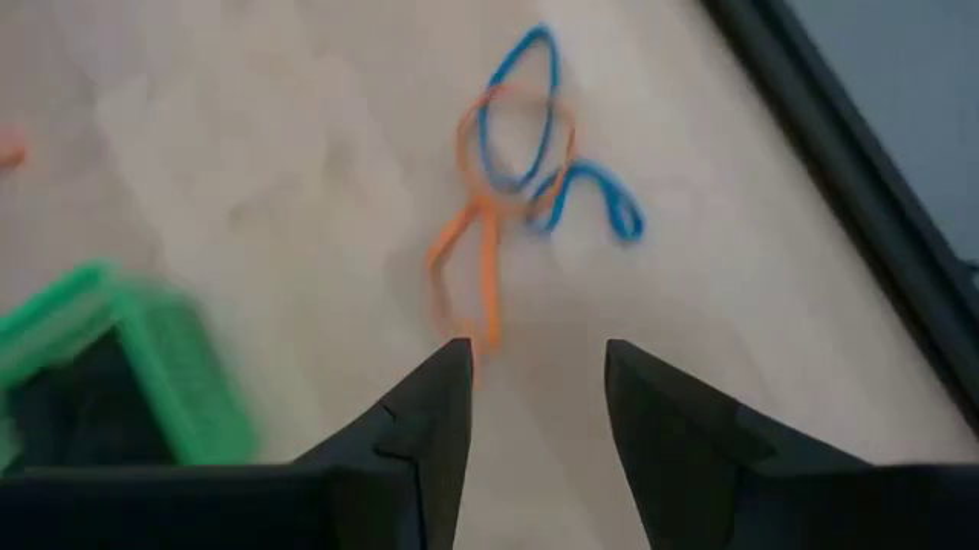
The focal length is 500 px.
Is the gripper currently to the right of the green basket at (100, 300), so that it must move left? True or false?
true
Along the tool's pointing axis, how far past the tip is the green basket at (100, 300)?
0.111 m along the approach axis.
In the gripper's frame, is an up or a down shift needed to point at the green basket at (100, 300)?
Move down.
